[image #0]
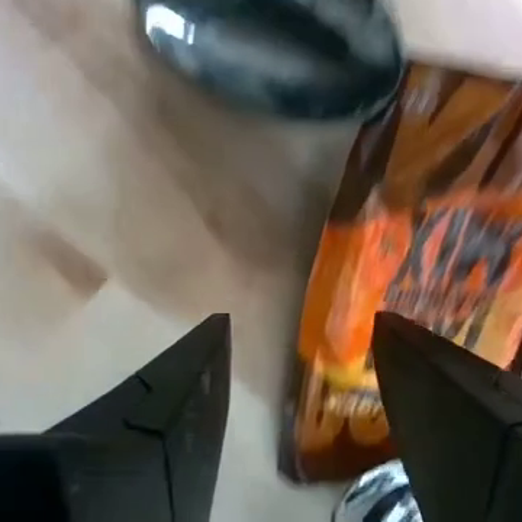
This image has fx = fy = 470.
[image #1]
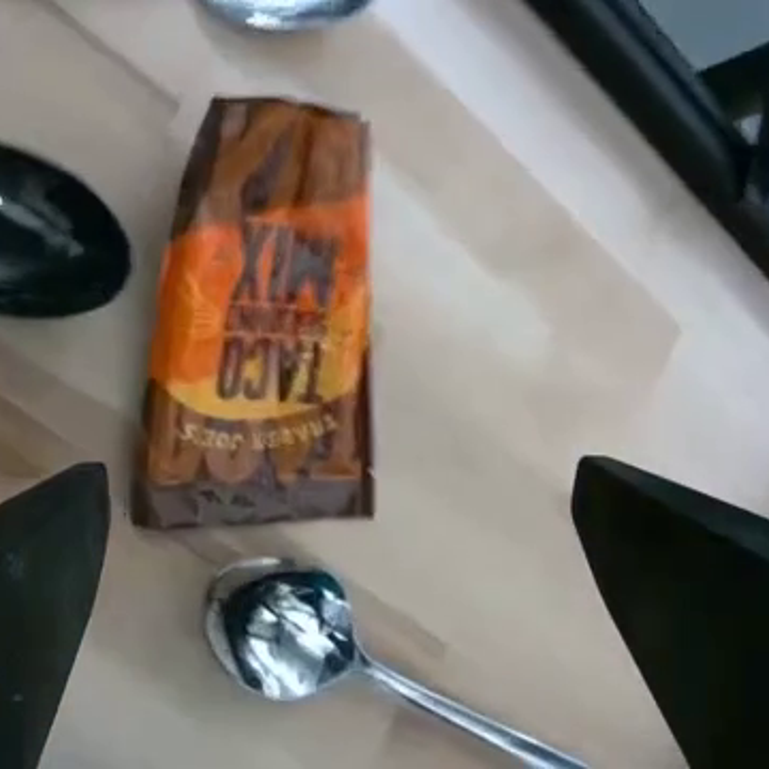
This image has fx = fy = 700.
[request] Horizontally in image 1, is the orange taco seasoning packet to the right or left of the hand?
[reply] Left.
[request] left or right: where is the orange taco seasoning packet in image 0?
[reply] Right.
